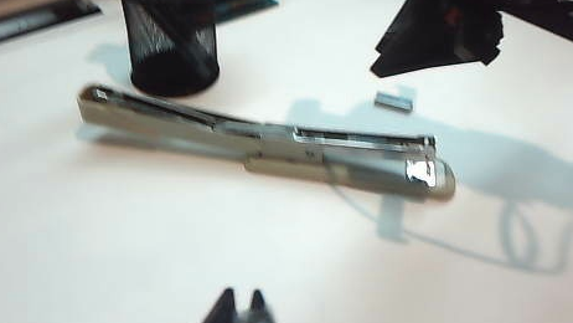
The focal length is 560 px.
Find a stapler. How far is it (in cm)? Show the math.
Location: (259, 138)
Edges: (80, 114), (453, 172)
Size in the image = sqrt((453 - 80)^2 + (172 - 114)^2) = 377 px
Actual size: about 29.8 cm
Depth = focal length * actual size / size in the image = 560 * 29.8 / 377 = 44.3 cm
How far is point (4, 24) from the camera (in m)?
0.61
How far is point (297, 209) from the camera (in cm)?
41.1
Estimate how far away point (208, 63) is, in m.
0.53
